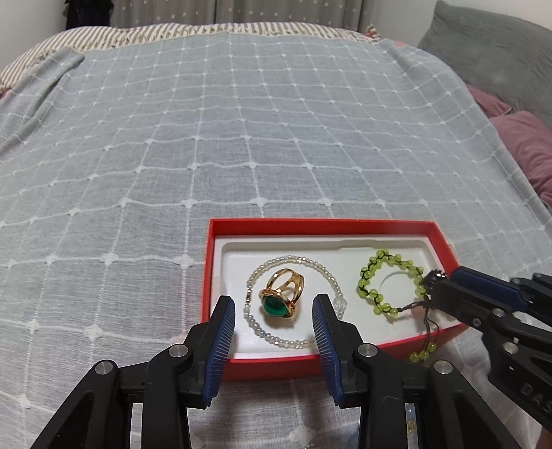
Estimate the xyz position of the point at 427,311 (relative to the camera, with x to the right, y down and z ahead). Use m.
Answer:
(0.100, 0.052, 0.138)

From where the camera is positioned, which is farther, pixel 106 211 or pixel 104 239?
pixel 106 211

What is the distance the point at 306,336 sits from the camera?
5.17 inches

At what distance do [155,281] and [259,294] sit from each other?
0.098 metres

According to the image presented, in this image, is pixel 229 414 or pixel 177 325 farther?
pixel 177 325

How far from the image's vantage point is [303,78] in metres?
0.532

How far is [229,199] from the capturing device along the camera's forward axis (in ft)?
0.834

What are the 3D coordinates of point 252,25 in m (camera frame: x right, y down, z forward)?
(-0.078, -0.681, 0.619)

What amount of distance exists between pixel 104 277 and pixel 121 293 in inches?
0.97

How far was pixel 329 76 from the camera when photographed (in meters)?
0.548

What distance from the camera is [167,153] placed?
0.302 metres

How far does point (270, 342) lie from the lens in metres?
0.127

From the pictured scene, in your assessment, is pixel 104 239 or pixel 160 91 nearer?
pixel 104 239

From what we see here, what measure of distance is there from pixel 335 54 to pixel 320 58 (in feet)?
0.212

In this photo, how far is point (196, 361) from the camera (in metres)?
0.072

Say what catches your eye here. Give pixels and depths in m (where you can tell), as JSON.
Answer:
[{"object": "pearl bracelet", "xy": [293, 259]}, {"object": "green bead bracelet", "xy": [380, 256]}, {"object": "red box", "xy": [311, 223], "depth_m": 0.171}, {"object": "green stone", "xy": [276, 306], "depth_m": 0.132}, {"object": "grey-blue checked bedspread", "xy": [242, 138], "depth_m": 0.341}]

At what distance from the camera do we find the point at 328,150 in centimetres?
35.0

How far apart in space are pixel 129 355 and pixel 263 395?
0.314ft
